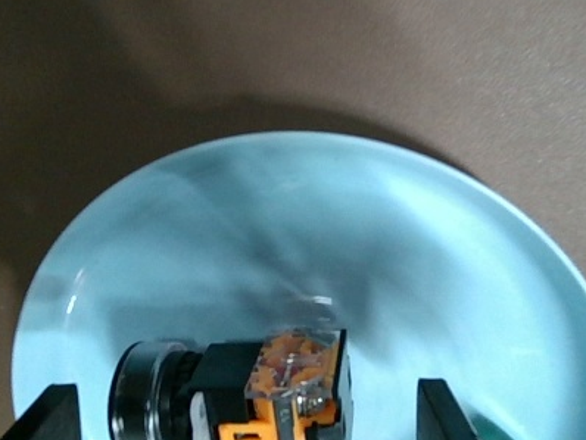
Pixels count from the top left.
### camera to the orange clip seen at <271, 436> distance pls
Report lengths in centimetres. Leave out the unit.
14.9

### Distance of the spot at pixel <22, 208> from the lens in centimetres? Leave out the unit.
18.6

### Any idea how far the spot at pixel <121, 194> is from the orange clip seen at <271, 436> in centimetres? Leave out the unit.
7.8

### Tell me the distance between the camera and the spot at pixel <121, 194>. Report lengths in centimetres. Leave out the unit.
16.5

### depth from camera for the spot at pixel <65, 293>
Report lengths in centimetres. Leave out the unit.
18.0

